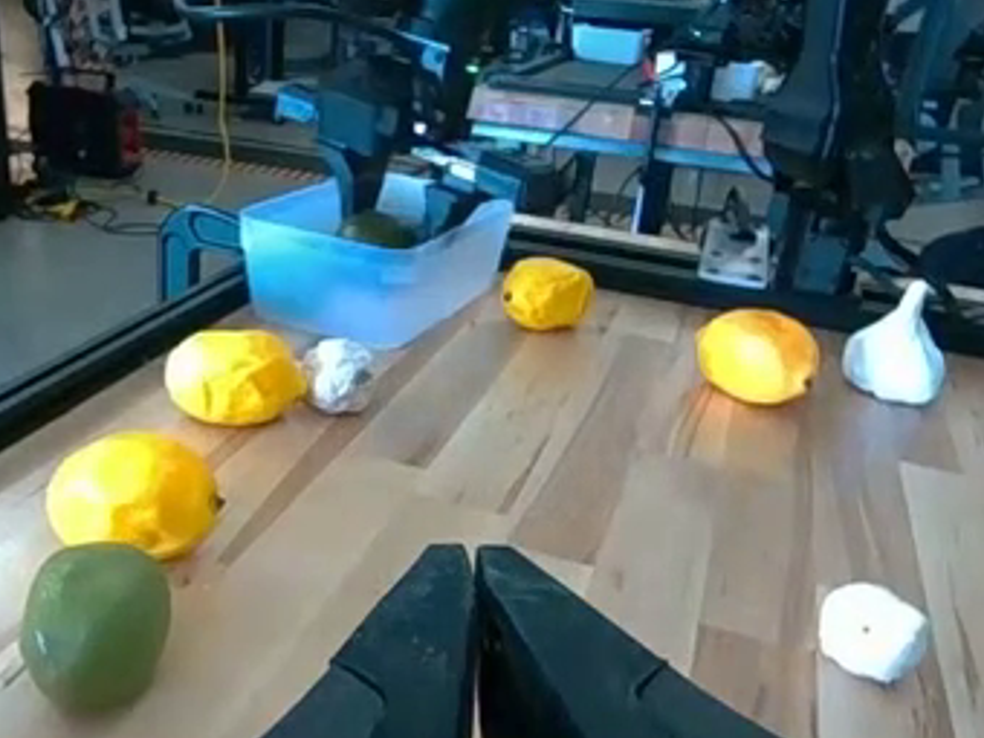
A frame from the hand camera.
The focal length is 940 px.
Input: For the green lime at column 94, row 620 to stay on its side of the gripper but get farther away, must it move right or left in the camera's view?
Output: Left
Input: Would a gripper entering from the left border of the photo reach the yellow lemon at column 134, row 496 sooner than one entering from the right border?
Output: Yes
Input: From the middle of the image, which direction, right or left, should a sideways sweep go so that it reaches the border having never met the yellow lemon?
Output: Right
